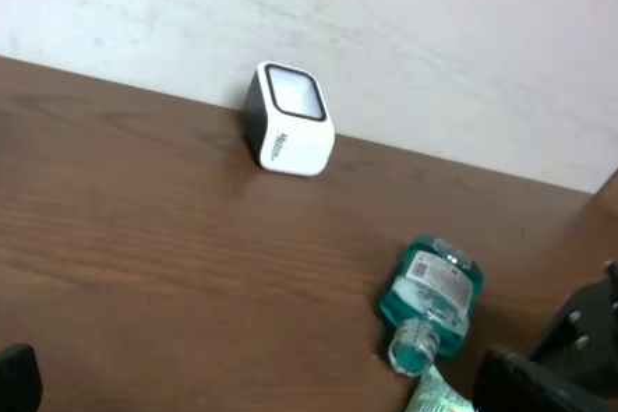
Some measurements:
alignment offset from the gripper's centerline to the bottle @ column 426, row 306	Right: 13.5 centimetres, down: 15.1 centimetres
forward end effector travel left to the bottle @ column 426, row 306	21.6 centimetres
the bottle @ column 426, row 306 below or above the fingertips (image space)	Above
